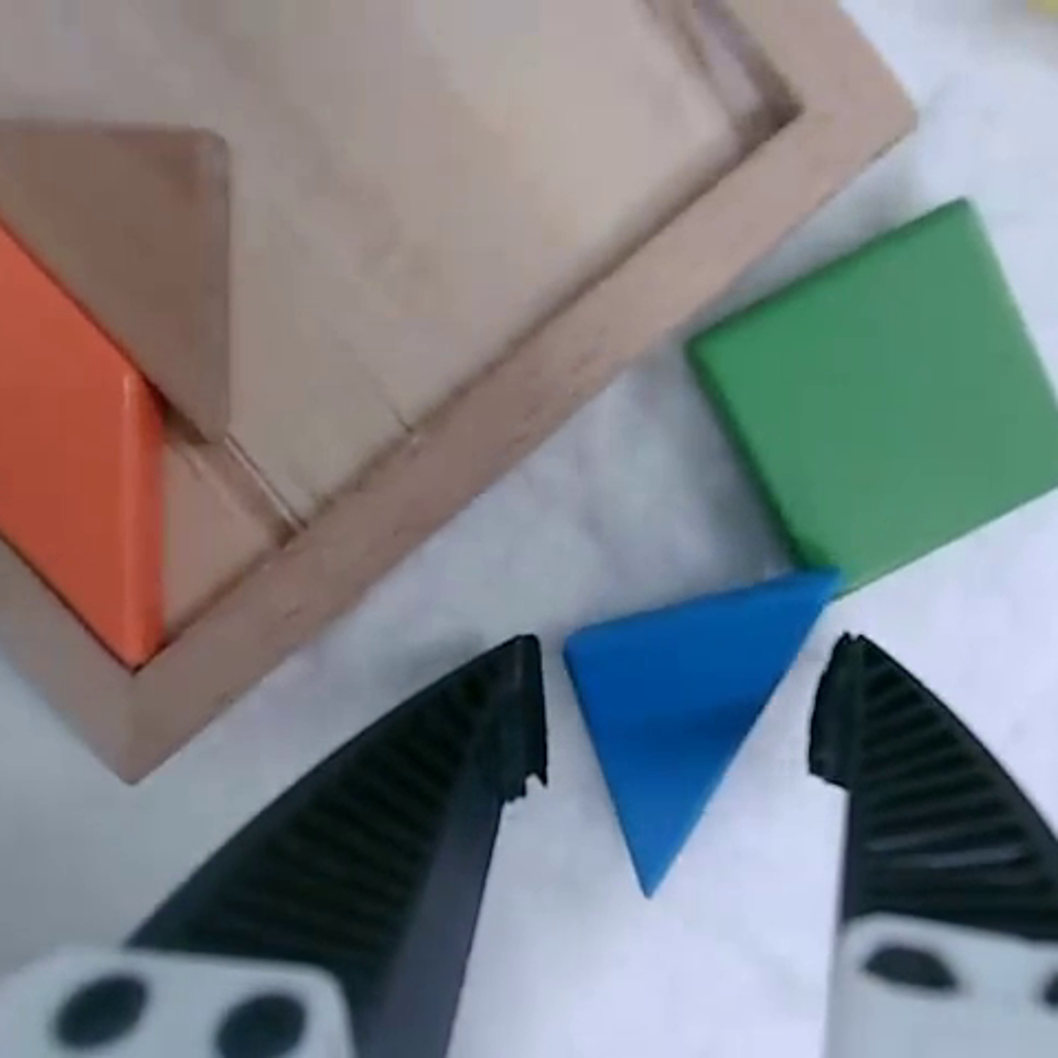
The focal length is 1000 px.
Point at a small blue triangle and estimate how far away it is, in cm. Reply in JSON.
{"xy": [684, 713], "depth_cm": 12.3}
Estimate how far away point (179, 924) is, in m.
0.083
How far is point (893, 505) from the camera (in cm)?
11.9
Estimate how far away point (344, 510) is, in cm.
12.6
